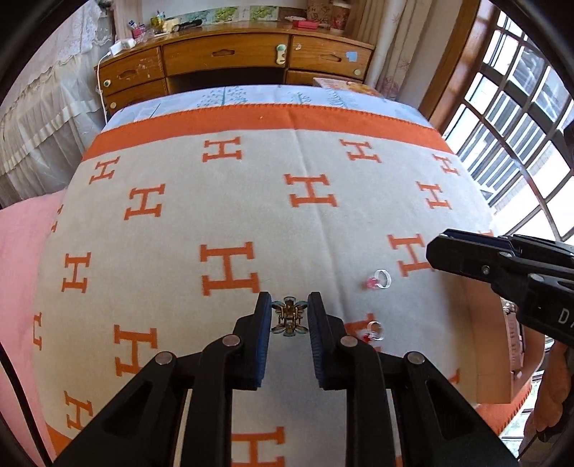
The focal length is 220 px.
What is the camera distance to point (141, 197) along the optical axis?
194mm

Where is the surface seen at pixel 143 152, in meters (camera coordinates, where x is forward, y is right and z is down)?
(0.226, -0.186, -0.119)

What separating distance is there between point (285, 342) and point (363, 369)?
9.5 centimetres

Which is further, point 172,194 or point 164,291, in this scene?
point 172,194

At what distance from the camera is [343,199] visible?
213mm

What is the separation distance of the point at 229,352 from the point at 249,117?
0.296 metres

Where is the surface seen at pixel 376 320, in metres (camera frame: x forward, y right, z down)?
(0.160, 0.073, 0.062)

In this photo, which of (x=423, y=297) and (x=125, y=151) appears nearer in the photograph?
(x=423, y=297)

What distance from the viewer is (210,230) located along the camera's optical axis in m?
0.184

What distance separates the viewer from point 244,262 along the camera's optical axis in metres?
0.174

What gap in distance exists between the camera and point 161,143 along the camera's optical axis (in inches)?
9.28

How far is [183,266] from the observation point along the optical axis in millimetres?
167

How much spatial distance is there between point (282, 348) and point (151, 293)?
112 mm

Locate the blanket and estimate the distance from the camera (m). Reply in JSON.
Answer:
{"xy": [179, 223], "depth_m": 0.185}

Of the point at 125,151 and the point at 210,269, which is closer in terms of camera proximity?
the point at 210,269

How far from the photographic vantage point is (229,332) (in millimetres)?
147

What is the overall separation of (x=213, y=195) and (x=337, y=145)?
0.166m

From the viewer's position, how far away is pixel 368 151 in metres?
0.259
